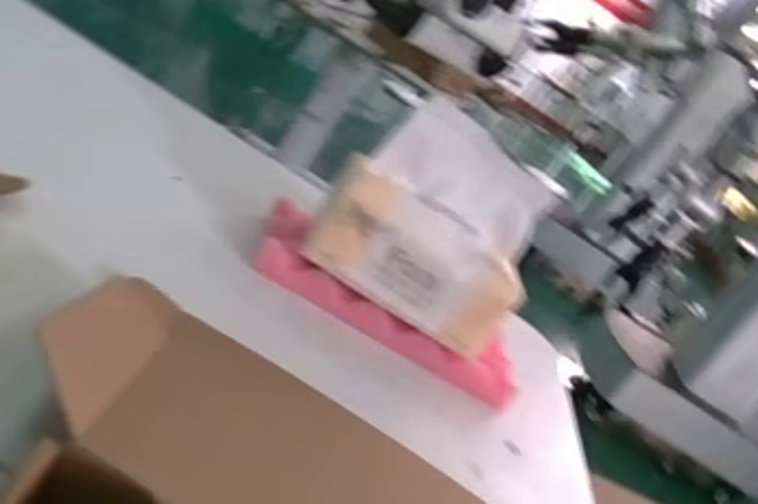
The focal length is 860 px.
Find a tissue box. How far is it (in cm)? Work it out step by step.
Pixel: (383, 238)
Edges: (329, 204), (506, 316)
Size in the image = √((506 - 329)² + (316 - 204)²) = 209 px
True size ≈ 15.7 cm
Depth = focal length · true size / size in the image = 860 · 15.7 / 209 = 64.6 cm
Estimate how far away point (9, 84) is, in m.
0.685
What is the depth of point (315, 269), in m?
0.657
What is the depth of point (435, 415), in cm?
62.5
